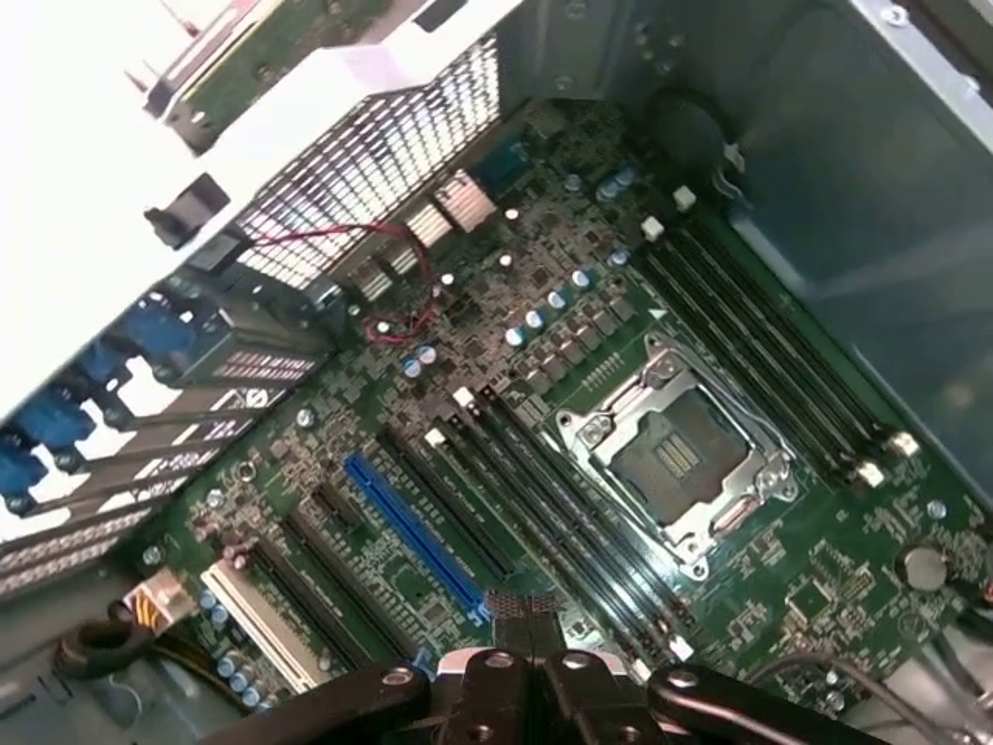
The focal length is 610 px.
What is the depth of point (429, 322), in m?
0.293
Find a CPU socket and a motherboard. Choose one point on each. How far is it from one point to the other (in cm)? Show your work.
CPU socket: pixel (680, 450), depth ≈ 28.6 cm
Motherboard: pixel (622, 430), depth ≈ 28.1 cm
Difference across the image ≈ 3.0 cm
Depth difference = 28.6 - 28.1 = 0.5 cm
Total distance = √(difference across the image² + depth difference²) = √(3.0² + 0.5²) = 3.0 cm
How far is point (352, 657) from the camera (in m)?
0.283
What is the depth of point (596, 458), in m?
0.283
